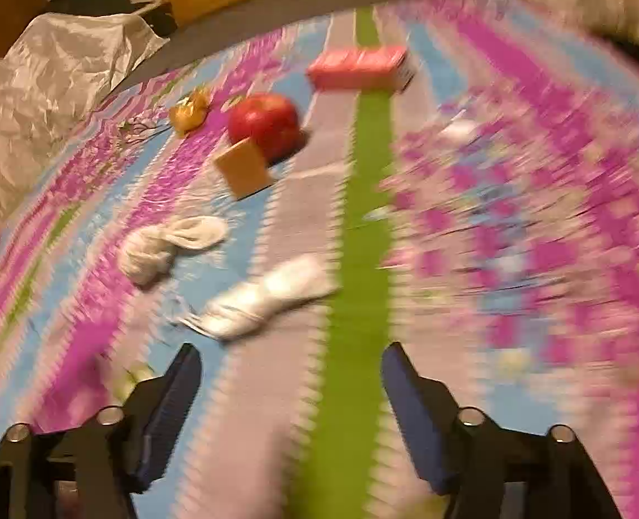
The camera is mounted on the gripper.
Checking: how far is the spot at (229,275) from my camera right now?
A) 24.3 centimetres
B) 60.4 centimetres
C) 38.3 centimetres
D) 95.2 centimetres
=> A
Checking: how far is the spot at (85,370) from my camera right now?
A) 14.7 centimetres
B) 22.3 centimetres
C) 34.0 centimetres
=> B
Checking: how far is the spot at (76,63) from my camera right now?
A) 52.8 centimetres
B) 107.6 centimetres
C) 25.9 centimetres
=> B
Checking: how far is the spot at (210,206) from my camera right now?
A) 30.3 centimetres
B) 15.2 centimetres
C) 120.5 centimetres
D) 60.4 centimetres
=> A
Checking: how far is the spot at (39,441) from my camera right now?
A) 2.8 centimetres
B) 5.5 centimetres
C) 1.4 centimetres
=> B
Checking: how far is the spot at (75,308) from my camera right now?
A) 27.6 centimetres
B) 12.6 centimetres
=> A
